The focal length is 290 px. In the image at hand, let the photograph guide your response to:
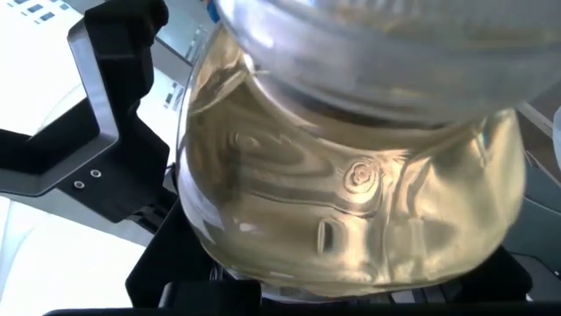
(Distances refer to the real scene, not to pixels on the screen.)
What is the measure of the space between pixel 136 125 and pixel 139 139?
0.014 meters

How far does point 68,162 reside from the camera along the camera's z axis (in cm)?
23.2

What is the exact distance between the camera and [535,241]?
0.936 meters

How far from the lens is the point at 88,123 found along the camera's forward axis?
228mm

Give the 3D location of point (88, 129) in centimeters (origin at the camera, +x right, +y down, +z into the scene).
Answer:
(-15.6, -2.2, 23.0)

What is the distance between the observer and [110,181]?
249 millimetres

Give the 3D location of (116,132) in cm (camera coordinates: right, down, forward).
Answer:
(-12.8, -1.9, 22.2)

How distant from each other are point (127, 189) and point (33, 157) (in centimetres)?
7.7

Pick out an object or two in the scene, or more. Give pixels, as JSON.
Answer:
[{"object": "clear bottle", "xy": [368, 211]}]

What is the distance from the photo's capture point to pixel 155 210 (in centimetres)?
28.9

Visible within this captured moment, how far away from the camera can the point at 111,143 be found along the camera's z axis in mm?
224

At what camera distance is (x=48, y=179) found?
0.234 meters

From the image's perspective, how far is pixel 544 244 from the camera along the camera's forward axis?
91.5cm

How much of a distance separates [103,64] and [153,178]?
112 mm
